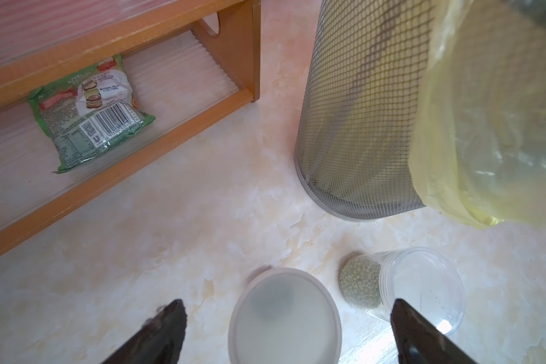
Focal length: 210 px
| the green packet height off gripper centerline, wrist view | 4.5 cm up |
| sideways and up-down end effector shift to the rack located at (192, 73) | 15.8 cm to the left and 8.6 cm up |
| the jar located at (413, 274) horizontal offset from tool tip | 10.3 cm to the right |
| the green packet side relative to gripper (left/right) | left |
| range to the jar | 17.7 cm |
